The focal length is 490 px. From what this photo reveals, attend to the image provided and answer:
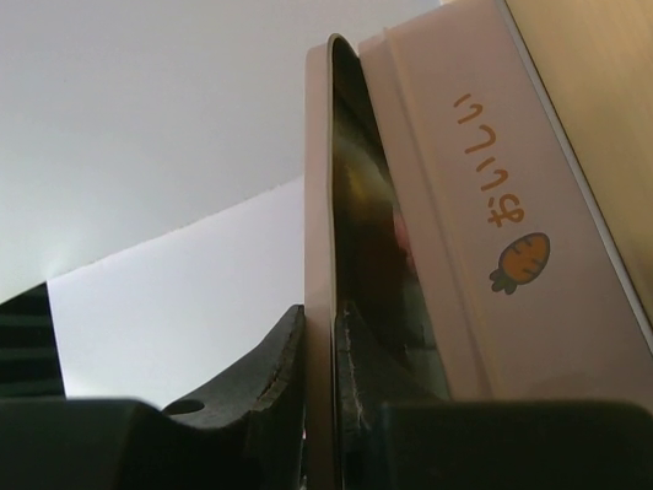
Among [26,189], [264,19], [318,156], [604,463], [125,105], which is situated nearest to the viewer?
[604,463]

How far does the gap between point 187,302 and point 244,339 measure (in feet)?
0.438

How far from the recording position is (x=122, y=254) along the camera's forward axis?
3.060 feet

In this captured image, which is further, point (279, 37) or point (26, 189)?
point (26, 189)

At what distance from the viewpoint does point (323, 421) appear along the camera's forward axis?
119 mm

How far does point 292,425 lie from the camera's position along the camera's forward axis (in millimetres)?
100

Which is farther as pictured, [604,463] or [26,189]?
[26,189]

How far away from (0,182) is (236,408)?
639 millimetres

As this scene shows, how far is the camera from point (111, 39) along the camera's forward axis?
1.394 ft

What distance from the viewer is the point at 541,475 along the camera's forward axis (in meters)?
0.030

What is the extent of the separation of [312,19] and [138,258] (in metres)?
0.624

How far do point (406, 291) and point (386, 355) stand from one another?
9.5 cm

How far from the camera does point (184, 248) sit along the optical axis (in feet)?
2.946

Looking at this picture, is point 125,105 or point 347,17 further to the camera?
point 125,105

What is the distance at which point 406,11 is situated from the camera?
0.489 meters

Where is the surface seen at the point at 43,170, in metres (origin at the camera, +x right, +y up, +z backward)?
(-0.337, 0.089, -0.584)

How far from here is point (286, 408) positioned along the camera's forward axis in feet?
0.300

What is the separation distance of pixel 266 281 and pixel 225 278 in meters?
0.082

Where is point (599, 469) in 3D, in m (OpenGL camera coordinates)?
(0.018, -0.015, -0.030)

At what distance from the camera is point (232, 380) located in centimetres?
8.8

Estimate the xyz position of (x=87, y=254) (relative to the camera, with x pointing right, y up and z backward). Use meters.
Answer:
(-0.411, -0.017, -0.843)

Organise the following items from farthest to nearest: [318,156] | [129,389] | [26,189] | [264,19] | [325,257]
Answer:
[129,389], [26,189], [264,19], [318,156], [325,257]

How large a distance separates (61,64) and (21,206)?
292mm
